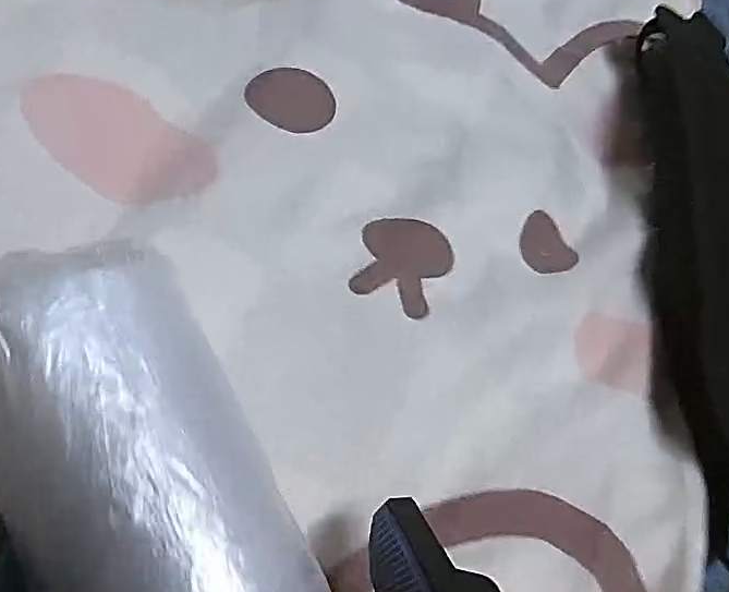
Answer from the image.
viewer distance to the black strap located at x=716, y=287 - 18.7 centimetres.
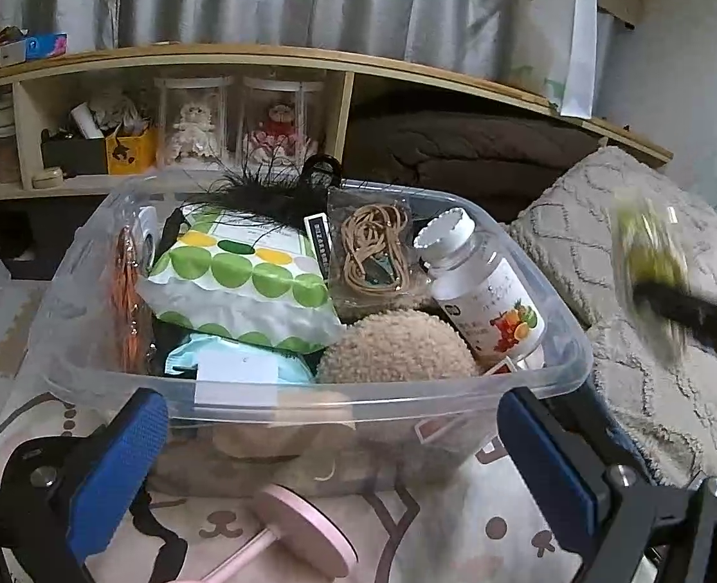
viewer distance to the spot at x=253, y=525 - 28.6 centimetres.
